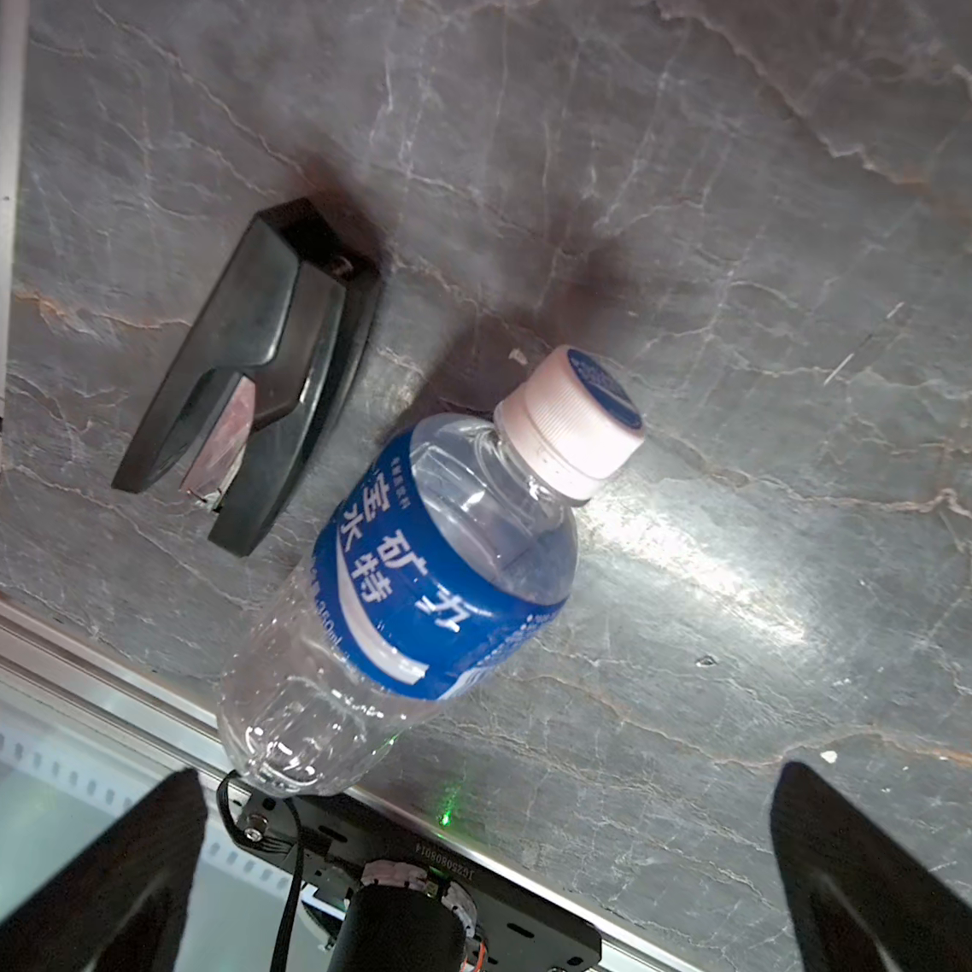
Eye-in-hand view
Moving the black stapler over to the white-capped plastic bottle requires a horizontal shift in the frame to the right.
the on-screen vertical direction for getting the black stapler to the white-capped plastic bottle is down
